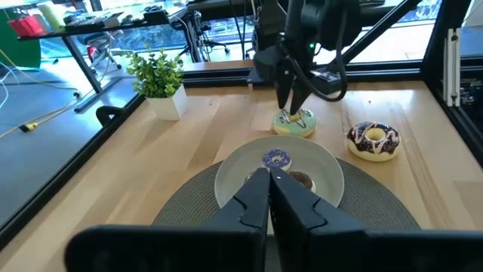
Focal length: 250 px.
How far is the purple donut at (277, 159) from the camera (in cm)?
43.8
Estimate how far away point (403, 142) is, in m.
0.436
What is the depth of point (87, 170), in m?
0.509
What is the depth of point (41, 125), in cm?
280.2
